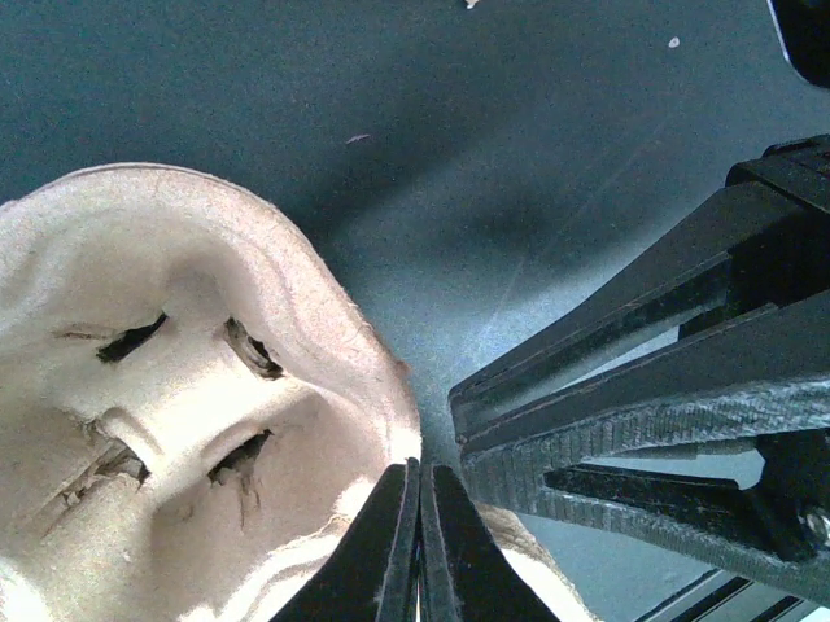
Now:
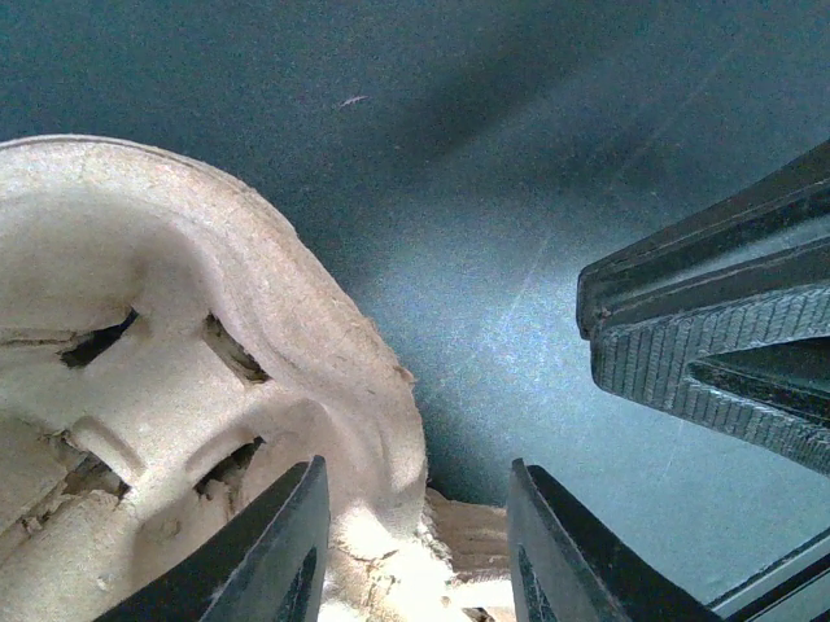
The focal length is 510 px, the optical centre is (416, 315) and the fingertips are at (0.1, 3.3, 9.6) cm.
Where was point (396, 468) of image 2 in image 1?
[395, 445]
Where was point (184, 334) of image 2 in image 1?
[207, 335]
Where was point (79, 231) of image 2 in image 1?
[138, 241]
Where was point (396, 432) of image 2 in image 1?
[397, 414]
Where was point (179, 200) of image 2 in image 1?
[230, 217]
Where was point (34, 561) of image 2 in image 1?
[74, 529]
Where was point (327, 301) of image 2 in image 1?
[344, 303]
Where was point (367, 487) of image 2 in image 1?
[369, 465]
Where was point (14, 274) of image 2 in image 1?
[85, 274]
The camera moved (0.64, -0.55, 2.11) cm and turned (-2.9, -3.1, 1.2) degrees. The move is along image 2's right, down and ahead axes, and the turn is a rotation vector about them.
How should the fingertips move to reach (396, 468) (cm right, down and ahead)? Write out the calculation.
In image 1: (395, 445)
Lens distortion: small
Without the rotation = (395, 445) rotated by (2.9, 3.1, -1.2) degrees = (425, 418)
Disparity in y = 418 − 468 = -50 px
Pixels from centre = 418 − 315 = 103 px
Depth = (focal length × move down − pixels from centre × move ahead) ÷ disparity = (510 × (-0.55) − 103 × 2.11) ÷ (-50) = (-280.5 − 217.33) ÷ (-50) = -497.83 ÷ (-50) = 10.0 cm
Right of the camera = (x − centre x) × depth ÷ focal length = (396 − 416) × 10.0 ÷ 510 = -0.4 cm
Down from the camera = (y − centre y) × depth ÷ focal length = (468 − 315) × 10.0 ÷ 510 = 3.0 cm
Offset = (right, down, depth) − fingertips = (-0.4, 3.0, 10.0) − (0.1, 3.3, 9.6) = (-0.5, -0.3, 0.4) cm
Between the fingers? yes
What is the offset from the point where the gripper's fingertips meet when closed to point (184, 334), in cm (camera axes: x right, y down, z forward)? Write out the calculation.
In image 1: (207, 335)
Lens distortion: small
Without the rotation = (207, 335) rotated by (2.9, 3.1, -1.2) degrees = (239, 313)
Disparity in x = 239 − 184 = 55 px
Pixels from centre = 239 − 416 = -177 px
Depth = (focal length × move right − pixels from centre × move ahead) ÷ disparity = (510 × 0.64 − (-177) × 2.11) ÷ 55 = (326.4 − (-373.47)) ÷ 55 = 699.87 ÷ 55 = 12.7 cm
Right of the camera = (x − centre x) × depth ÷ focal length = (184 − 416) × 12.7 ÷ 510 = -5.8 cm
Down from the camera = (y − centre y) × depth ÷ focal length = (334 − 315) × 12.7 ÷ 510 = 0.5 cm
Offset = (right, down, depth) − fingertips = (-5.8, 0.5, 12.7) − (0.1, 3.3, 9.6) = (-5.9, -2.8, 3.1) cm
Between the fingers? no
